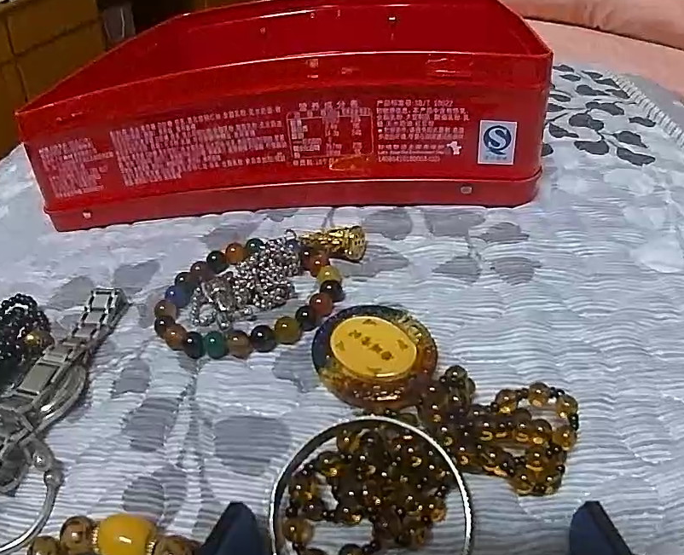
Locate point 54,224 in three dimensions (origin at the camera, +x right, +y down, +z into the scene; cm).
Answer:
(-15.1, -3.4, 24.6)

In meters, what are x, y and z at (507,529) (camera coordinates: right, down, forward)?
(0.038, 0.058, 0.106)

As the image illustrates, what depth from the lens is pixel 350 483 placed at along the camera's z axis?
114mm

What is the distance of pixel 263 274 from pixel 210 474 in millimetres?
79

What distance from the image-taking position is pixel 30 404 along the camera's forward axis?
0.145 meters

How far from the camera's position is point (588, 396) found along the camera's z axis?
13.4cm

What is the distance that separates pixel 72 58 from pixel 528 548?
190.6 cm

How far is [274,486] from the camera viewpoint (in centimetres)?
11.6

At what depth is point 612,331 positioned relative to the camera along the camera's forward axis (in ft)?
0.500

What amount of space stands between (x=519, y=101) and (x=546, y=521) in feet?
0.500

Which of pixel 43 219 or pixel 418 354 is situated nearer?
pixel 418 354

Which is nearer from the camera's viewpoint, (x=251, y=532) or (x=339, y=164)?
(x=251, y=532)

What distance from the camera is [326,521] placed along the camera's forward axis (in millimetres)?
115

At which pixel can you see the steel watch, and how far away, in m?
(60, 368), 0.157 m

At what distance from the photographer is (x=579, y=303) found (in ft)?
0.538

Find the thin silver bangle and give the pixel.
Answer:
[373, 523]

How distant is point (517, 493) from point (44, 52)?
1.834 meters

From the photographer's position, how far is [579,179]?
0.767 feet

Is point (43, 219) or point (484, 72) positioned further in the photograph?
point (43, 219)
